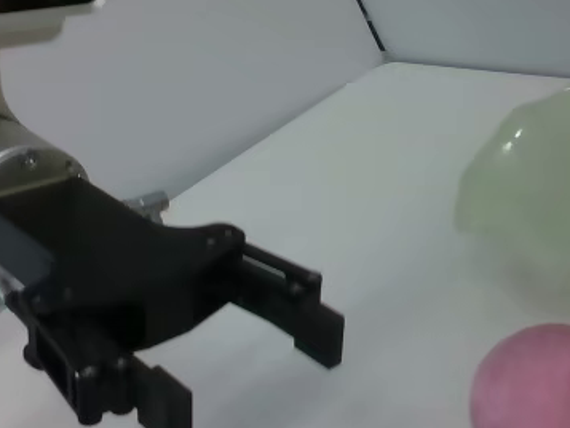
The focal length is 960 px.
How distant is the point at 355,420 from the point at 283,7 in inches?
20.66

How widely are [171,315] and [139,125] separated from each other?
566 mm

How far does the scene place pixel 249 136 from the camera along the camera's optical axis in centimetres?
93.6

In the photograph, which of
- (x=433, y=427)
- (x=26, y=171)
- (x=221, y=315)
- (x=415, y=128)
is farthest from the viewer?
(x=415, y=128)

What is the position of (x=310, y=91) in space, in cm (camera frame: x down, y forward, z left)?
(-12.1, 94.8, -2.5)

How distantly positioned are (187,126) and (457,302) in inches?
17.39

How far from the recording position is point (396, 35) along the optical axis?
910 mm

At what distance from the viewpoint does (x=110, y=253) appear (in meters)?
0.35

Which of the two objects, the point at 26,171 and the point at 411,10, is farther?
the point at 411,10

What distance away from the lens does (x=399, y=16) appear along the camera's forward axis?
2.894ft

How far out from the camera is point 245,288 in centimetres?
36.9

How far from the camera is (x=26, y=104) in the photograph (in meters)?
0.85

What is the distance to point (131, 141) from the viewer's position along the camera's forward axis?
0.89m

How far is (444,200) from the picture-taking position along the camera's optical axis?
645 millimetres

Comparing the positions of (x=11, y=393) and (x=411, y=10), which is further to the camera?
(x=411, y=10)

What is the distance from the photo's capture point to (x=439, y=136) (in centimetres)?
74.1

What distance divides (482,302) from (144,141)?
460 mm

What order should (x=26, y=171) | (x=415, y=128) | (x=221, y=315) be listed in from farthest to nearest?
(x=415, y=128), (x=221, y=315), (x=26, y=171)

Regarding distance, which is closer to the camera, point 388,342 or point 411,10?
point 388,342

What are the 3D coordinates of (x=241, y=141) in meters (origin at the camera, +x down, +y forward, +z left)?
(-0.071, 0.934, 0.042)

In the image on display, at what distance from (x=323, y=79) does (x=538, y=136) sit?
42.7 centimetres

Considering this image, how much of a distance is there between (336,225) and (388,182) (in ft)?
0.18

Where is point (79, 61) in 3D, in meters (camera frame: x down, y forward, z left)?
(-0.135, 0.855, 0.182)
